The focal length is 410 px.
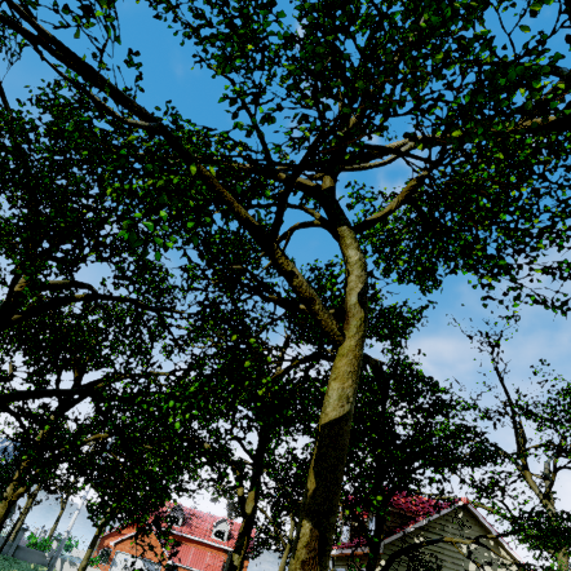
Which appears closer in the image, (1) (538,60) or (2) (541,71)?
(2) (541,71)

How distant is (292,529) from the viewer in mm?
40265

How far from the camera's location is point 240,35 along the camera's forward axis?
34.9 ft

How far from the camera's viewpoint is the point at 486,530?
2100 centimetres

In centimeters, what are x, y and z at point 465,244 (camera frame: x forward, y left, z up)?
(1067, -455, 103)

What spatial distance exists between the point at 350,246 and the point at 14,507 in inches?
1021

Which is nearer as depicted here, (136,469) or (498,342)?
(136,469)

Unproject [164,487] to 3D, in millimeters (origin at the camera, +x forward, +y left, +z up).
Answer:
(12867, 3842, -6398)

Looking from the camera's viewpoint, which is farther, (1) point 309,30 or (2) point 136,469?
(2) point 136,469

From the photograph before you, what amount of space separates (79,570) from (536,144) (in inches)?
1535

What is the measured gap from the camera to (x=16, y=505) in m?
23.5

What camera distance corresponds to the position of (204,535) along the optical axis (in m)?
50.9

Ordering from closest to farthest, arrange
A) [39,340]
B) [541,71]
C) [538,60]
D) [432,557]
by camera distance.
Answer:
1. [541,71]
2. [538,60]
3. [39,340]
4. [432,557]

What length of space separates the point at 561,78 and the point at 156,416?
18.5 meters

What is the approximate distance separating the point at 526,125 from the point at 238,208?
313 inches

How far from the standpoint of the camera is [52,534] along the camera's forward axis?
49.6m

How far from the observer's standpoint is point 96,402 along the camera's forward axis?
11.5 metres

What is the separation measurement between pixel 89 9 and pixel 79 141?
3.75m

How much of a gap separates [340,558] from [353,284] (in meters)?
22.8

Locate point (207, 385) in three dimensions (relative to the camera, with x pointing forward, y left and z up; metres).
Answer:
(11.33, 2.18, -2.77)

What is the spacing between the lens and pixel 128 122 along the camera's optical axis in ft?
26.7

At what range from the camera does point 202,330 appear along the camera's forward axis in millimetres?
21105

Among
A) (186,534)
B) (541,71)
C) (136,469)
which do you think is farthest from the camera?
(186,534)
